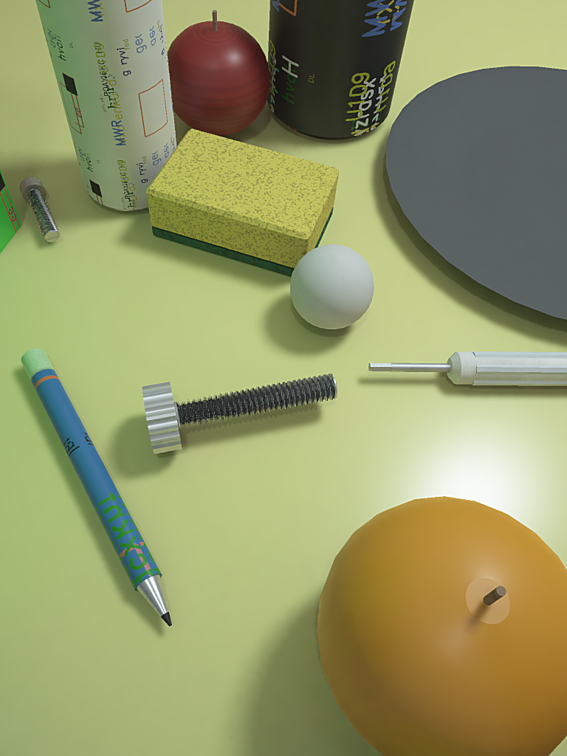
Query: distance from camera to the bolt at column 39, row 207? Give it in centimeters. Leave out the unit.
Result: 32.8
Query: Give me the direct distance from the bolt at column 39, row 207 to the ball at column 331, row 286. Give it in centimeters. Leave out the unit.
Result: 16.6
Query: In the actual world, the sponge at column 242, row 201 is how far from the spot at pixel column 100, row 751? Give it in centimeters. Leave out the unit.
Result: 23.7
